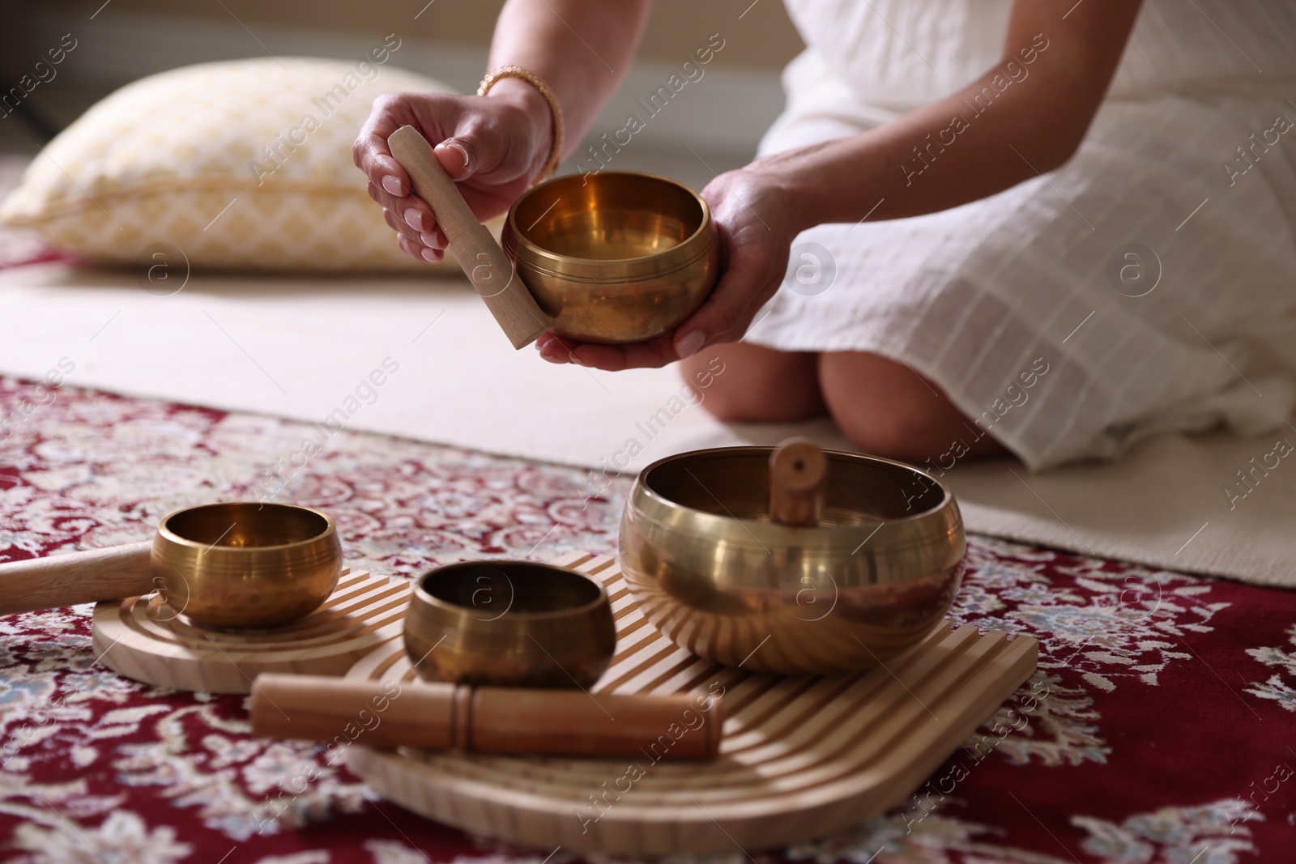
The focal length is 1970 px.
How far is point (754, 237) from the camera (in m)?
1.143
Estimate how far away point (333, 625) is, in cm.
102.1
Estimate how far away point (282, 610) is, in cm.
100.1
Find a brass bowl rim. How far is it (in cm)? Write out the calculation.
Location: (774, 525)
Opposite edges: (637, 483), (952, 499)
Size in pixels = √((952 - 637)² + (499 - 483)²) = 315 px
Real size ≈ 15.7 cm
Depth = focal length × real size / size in pixels = 1970 × 15.7 / 315 = 98.2 cm
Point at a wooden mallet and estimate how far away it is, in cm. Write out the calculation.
Location: (471, 240)
Opposite edges: (398, 131), (533, 341)
Size in pixels = √((533 - 398)² + (341 - 131)²) = 250 px
Real size ≈ 14.1 cm
Depth = focal length × real size / size in pixels = 1970 × 14.1 / 250 = 111.1 cm
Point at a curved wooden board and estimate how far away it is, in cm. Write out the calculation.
Location: (757, 767)
Opposite edges: (373, 788), (1032, 669)
Size in pixels = √((1032 - 373)² + (788 - 669)²) = 670 px
Real size ≈ 30.4 cm
Depth = focal length × real size / size in pixels = 1970 × 30.4 / 670 = 89.4 cm
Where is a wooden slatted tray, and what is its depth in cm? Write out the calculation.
Location: (248, 652)
Opposite edges: (97, 654), (403, 618)
Size in pixels = √((403 - 97)² + (654 - 618)²) = 308 px
Real size ≈ 15.7 cm
Depth = focal length × real size / size in pixels = 1970 × 15.7 / 308 = 100.4 cm
